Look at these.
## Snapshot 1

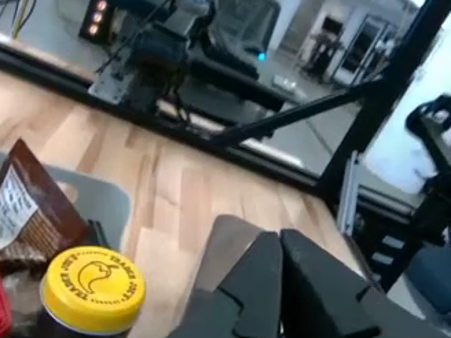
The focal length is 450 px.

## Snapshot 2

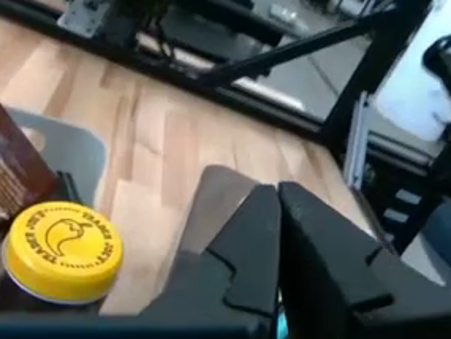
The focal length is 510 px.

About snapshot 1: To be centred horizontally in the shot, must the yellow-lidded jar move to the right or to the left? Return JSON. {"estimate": "right"}
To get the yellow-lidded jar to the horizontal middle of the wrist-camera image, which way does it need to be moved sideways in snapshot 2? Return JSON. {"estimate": "right"}
